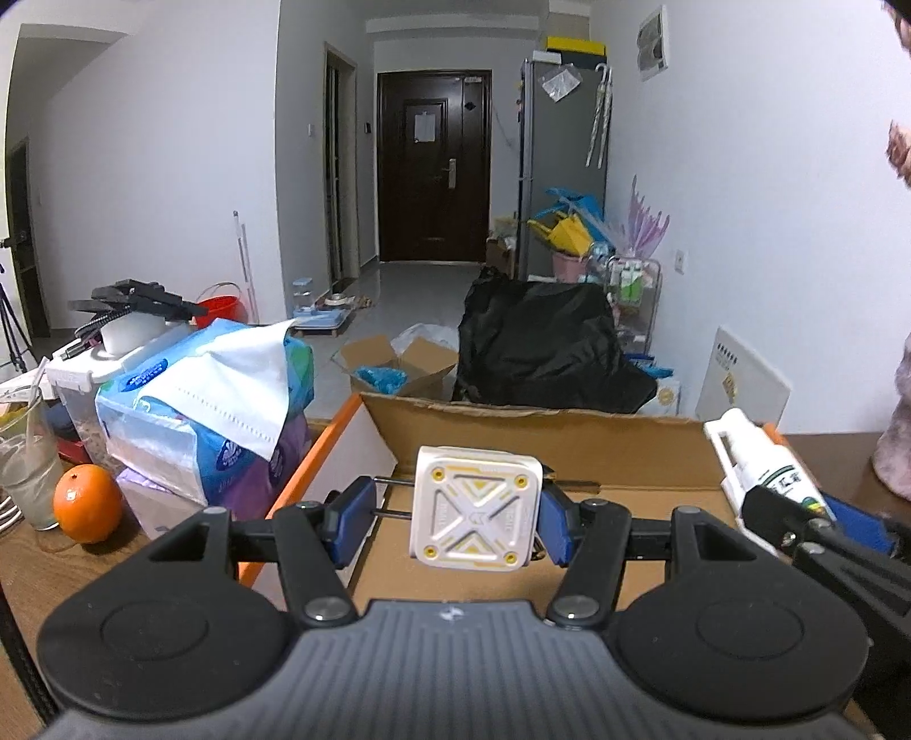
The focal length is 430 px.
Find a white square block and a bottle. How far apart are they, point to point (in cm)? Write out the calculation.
White square block: at (476, 510), depth ≈ 12.5 cm
Bottle: at (758, 473), depth ≈ 14.0 cm
Gap across the image ≈ 11.9 cm
Depth gap = 14.0 - 12.5 = 1.5 cm
Straight-line distance = √(gap across the image² + depth gap²) = √(11.9² + 1.5²) = 12.0 cm
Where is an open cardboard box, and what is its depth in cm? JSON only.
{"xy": [541, 439], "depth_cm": 30.1}
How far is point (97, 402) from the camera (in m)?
0.195
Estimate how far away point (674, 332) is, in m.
1.504
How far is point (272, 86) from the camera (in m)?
1.818
